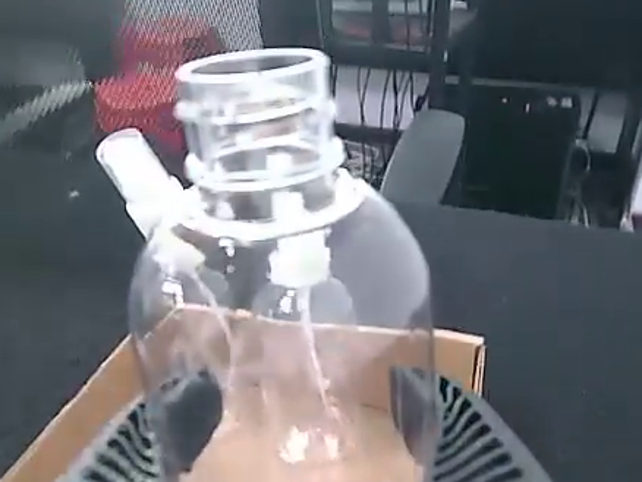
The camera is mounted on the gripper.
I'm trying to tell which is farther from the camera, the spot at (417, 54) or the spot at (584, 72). spot at (584, 72)
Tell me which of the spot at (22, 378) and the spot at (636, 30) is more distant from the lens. spot at (636, 30)
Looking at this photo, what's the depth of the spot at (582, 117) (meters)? 1.70
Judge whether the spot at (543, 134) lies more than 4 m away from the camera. no
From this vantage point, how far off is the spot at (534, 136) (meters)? 1.63
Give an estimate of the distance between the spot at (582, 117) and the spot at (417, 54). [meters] 0.65
